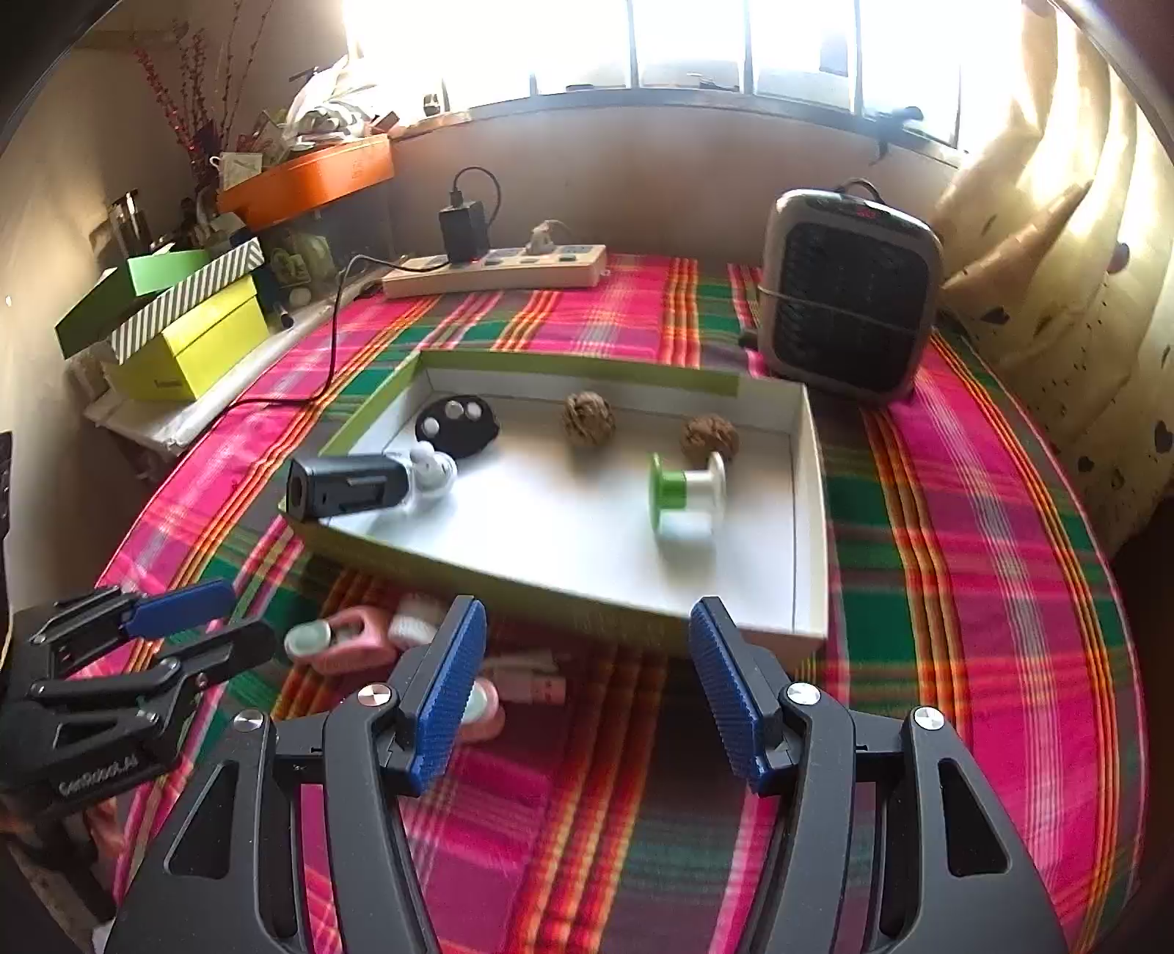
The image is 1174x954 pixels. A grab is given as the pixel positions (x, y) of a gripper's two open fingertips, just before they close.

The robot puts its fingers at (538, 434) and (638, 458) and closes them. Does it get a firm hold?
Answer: Yes

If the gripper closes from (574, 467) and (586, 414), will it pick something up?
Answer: Yes

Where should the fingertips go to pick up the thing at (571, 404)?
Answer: [[546, 443], [632, 437]]

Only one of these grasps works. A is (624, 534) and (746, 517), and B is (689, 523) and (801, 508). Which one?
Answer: A

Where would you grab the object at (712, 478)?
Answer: [[624, 490], [746, 531]]

